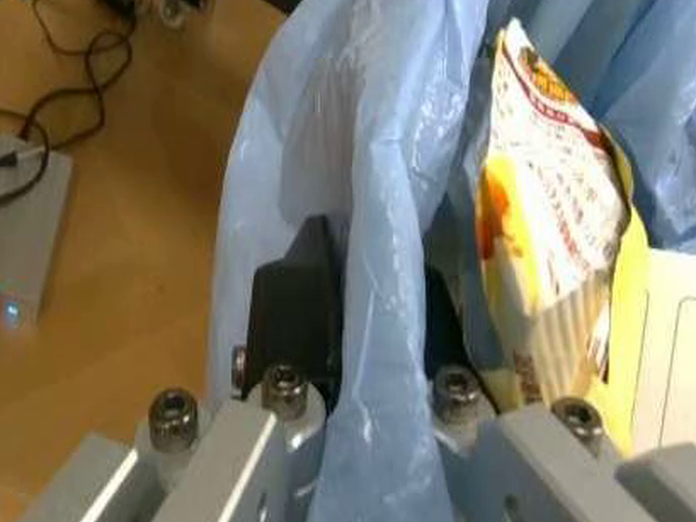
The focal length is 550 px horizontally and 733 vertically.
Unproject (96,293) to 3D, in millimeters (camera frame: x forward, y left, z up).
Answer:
(967, 460, -44)

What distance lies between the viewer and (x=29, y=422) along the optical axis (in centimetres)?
82.4

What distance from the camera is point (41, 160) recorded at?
976mm

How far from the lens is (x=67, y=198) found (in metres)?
1.01

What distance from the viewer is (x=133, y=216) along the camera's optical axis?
107.1cm

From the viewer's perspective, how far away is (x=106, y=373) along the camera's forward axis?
0.92 m

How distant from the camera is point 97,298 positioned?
964 millimetres

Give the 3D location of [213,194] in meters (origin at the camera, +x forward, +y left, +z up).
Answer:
(1.195, 0.298, 0.110)

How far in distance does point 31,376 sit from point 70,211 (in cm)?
26.1

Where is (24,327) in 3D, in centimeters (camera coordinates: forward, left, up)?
(87.6, 54.3, -8.4)

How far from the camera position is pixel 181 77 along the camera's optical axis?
1296 mm

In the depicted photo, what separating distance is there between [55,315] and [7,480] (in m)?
0.22

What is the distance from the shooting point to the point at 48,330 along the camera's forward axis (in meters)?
0.90

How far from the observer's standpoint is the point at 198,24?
4.614 feet
